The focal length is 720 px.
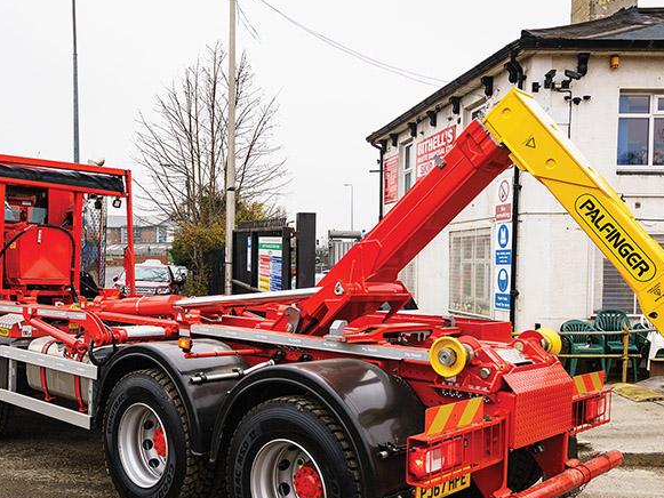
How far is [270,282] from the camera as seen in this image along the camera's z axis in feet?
40.2

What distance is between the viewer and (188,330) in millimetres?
5574

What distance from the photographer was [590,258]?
39.6 ft

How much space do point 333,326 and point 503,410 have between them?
1.21 metres

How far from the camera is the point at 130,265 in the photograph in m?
8.81

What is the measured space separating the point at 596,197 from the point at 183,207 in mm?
18838

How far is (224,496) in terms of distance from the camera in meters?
4.86

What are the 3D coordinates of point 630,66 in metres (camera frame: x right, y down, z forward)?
(4.90, -2.99, 12.34)

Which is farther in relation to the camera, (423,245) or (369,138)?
(369,138)

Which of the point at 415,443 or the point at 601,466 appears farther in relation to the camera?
the point at 601,466

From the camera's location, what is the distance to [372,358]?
438 cm

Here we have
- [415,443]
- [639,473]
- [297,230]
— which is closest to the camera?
[415,443]

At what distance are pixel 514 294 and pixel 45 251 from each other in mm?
7697

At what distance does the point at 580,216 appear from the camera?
170 inches

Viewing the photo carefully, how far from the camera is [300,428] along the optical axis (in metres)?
3.87

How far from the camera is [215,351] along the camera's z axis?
16.3ft

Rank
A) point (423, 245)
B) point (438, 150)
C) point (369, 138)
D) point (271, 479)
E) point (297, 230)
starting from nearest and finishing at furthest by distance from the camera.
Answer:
point (271, 479), point (423, 245), point (297, 230), point (438, 150), point (369, 138)

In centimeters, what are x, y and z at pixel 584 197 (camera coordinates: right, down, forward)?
(147, -30, 431)

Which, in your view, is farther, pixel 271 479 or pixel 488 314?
pixel 488 314

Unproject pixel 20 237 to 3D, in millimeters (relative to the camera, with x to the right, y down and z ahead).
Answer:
(-3466, -136, 7825)

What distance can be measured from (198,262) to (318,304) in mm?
15811

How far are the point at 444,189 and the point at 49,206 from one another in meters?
5.49

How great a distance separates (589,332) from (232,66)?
8134mm
